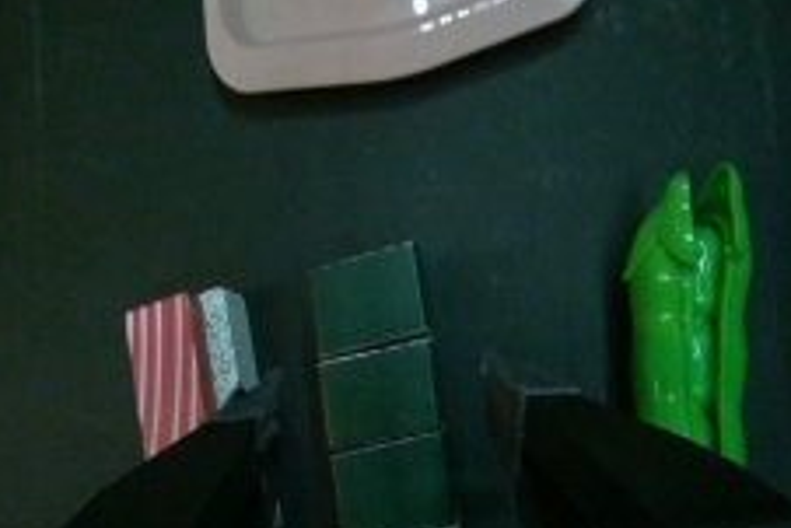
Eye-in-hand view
Input: In a list sorted by decreasing x-coordinate, would an object exactly at the image centre come after or before the red-striped block at pixel (176, 396)?
Output: before
Input: If a horizontal line swept down the image from its top edge, which would it touch first, the dark green block at pixel (372, 298) or the red-striped block at pixel (176, 396)?
Output: the dark green block
Input: Reading this image like a line of English text, which would you reach first, the dark green block at pixel (372, 298) or the red-striped block at pixel (176, 396)?
Output: the red-striped block
